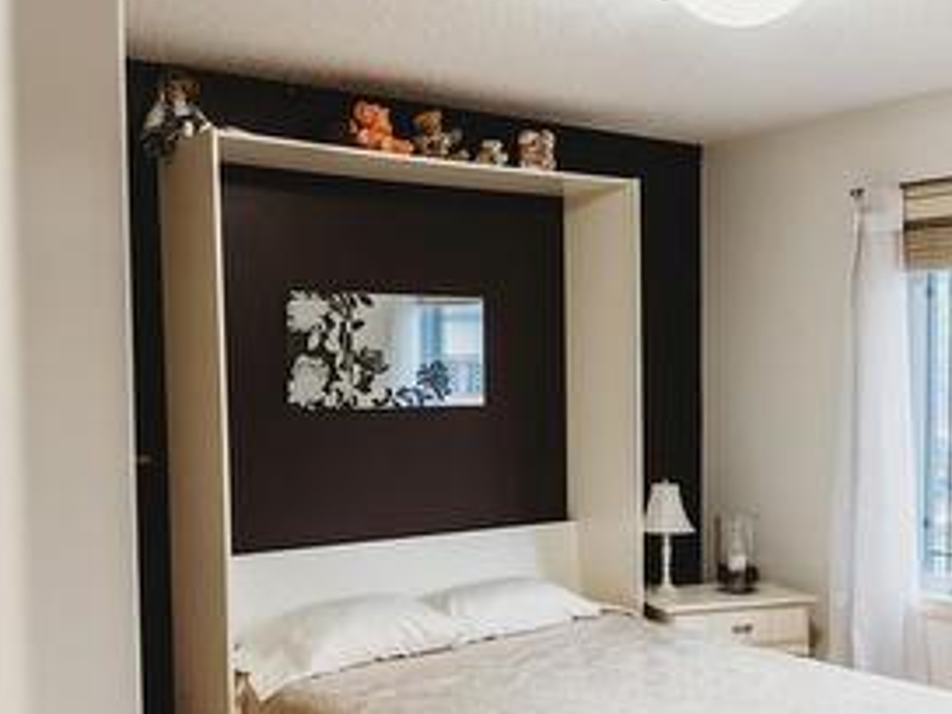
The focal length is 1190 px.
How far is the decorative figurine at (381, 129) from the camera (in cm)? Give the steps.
Opposite edges: (351, 143), (412, 143)
True size ≈ 19.4 cm
Apparent size = 412 − 351 = 61 px
Distance = focal length × true size / apparent size = 1190 × 19.4 / 61 = 378.5 cm
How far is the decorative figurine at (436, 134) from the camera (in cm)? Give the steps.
Opposite edges: (412, 144), (466, 144)
True size ≈ 18.1 cm
Apparent size = 466 − 412 = 54 px
Distance = focal length × true size / apparent size = 1190 × 18.1 / 54 = 398.9 cm
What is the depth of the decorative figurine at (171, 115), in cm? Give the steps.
Opposite edges: (140, 130), (198, 95)
True size ≈ 19.9 cm
Apparent size = √((198 − 140)² + (130 − 95)²) = 68 px
Distance = focal length × true size / apparent size = 1190 × 19.9 / 68 = 348.2 cm
